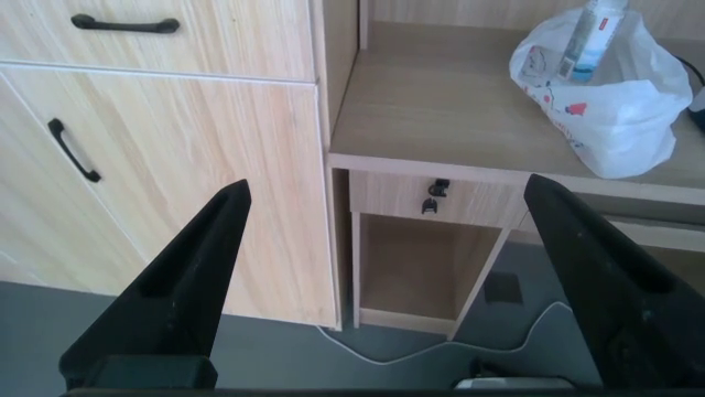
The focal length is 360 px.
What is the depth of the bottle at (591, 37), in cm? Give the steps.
True span ≈ 5.1 cm
Edge pixels: (575, 29), (608, 45)
Apparent span = √((608 - 575)² + (45 - 29)²) = 37 px
Depth = focal length × true span / apparent span = 360 × 5.1 / 37 = 49.6 cm
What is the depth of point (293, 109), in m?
0.464
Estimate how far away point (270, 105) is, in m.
0.463
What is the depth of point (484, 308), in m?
1.041
